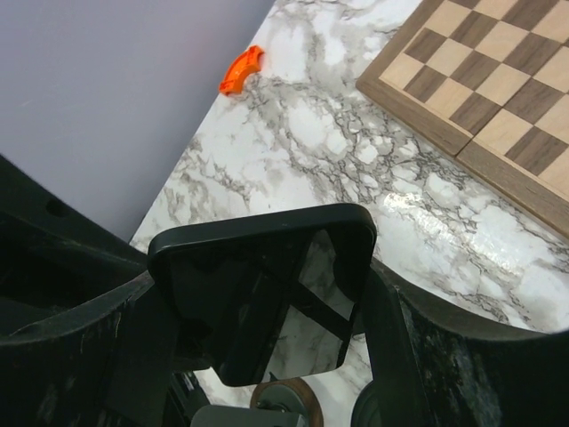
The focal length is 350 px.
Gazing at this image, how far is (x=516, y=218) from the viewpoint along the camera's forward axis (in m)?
0.290

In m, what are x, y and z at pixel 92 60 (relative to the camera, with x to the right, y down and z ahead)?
(-0.262, -0.209, 0.467)

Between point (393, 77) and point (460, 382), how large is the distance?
35.1 cm

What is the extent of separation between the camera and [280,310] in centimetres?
13.0

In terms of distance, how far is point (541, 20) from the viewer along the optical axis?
28.8 cm

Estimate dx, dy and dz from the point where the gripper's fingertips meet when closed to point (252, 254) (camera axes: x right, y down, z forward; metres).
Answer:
(-0.004, -0.008, -0.044)

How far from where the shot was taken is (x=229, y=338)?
13.6 centimetres

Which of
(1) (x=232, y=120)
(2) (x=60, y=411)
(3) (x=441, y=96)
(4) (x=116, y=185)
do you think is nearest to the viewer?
(2) (x=60, y=411)

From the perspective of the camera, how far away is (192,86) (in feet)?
1.863

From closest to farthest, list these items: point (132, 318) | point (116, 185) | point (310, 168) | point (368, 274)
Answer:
point (132, 318) < point (368, 274) < point (310, 168) < point (116, 185)

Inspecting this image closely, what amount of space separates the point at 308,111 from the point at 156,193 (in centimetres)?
34.2

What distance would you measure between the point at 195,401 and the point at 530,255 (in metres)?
0.420

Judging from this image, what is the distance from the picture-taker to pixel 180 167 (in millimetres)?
579

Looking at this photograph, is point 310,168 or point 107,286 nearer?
point 107,286

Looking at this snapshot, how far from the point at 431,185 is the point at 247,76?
0.331 metres

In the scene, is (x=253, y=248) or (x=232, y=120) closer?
(x=253, y=248)

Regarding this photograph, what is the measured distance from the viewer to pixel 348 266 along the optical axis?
119 mm

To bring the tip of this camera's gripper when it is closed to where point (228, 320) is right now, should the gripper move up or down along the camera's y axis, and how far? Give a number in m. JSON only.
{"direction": "down", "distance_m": 0.019}

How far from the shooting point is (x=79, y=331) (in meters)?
0.072

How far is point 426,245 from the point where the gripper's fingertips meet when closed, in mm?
225

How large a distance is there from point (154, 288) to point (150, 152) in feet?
1.743

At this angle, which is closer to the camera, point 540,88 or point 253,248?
point 253,248

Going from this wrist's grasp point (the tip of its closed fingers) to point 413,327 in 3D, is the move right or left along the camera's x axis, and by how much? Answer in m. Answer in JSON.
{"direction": "right", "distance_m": 0.036}

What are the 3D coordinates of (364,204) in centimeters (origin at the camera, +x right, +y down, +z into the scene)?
(8.2, -1.2, 37.3)

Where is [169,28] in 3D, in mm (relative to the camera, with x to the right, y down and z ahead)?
(-170, -271, 500)

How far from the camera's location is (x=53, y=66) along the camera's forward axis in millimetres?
445
